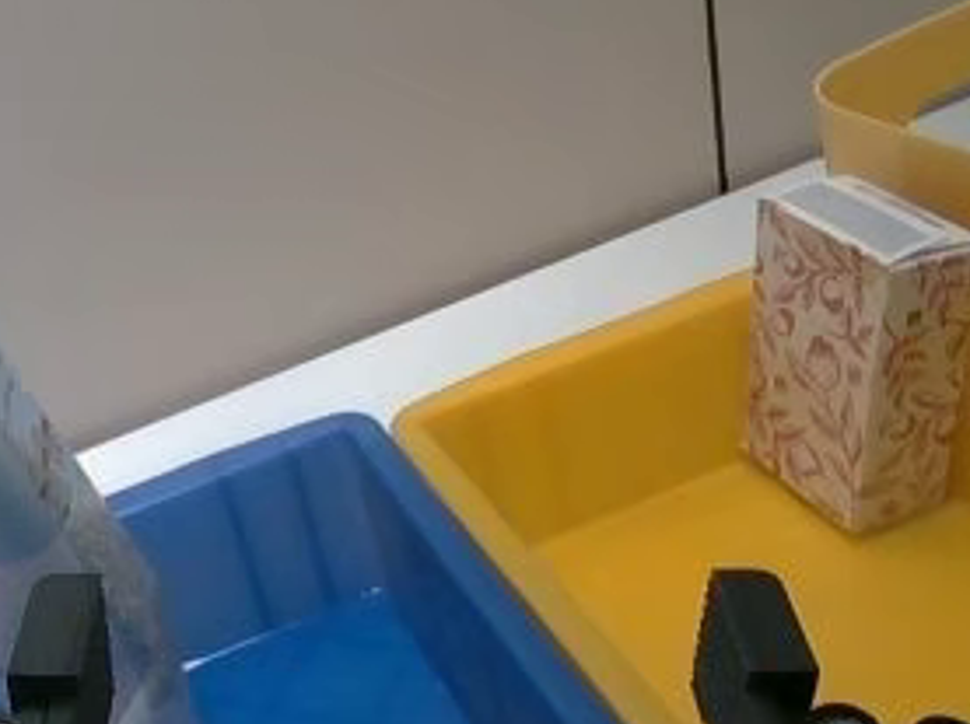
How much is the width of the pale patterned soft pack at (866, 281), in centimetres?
I'd put it at 6.7 centimetres.
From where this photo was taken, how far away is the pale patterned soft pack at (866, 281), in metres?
I'd say 0.405 metres.
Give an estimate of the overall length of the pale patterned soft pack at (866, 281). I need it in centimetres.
I'd say 10.4 centimetres.
